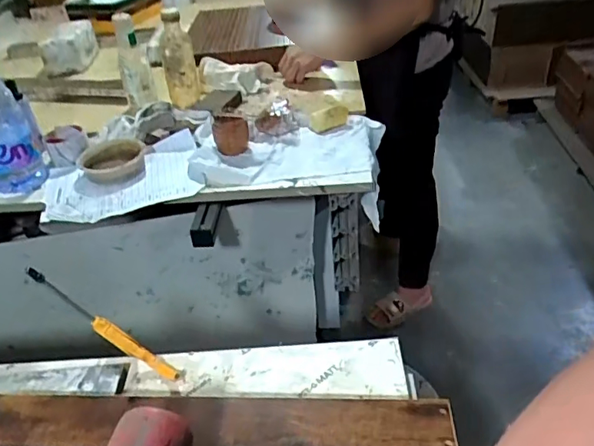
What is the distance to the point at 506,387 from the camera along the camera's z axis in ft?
4.793

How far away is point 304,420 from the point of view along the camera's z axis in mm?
488

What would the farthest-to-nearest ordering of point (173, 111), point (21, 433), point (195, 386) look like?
point (173, 111), point (195, 386), point (21, 433)

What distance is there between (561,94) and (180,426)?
7.621 feet

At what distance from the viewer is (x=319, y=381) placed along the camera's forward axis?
54.3cm

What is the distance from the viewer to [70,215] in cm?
87.9

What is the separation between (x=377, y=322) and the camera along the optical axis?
1534 millimetres

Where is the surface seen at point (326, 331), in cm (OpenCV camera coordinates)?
(8.9, 32.8, 156.3)

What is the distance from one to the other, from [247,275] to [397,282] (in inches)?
28.18

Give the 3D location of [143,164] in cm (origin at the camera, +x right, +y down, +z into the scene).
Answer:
(-29.0, -11.1, 97.1)

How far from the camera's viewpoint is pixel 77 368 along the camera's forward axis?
0.579m

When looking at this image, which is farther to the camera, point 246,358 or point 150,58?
point 150,58

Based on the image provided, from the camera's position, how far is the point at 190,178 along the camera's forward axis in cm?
92.0

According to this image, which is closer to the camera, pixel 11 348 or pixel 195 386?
pixel 195 386

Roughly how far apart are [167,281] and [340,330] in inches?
23.56

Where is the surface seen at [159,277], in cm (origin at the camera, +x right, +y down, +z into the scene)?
(-31.5, 12.6, 117.8)

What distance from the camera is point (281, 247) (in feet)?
3.908

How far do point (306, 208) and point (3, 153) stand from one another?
0.576 metres

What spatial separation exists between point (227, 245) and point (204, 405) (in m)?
0.663

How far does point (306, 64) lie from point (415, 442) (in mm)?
855

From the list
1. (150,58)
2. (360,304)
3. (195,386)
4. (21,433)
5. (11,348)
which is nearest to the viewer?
(21,433)

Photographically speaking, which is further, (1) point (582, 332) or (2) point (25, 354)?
(1) point (582, 332)

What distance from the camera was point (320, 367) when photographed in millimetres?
558
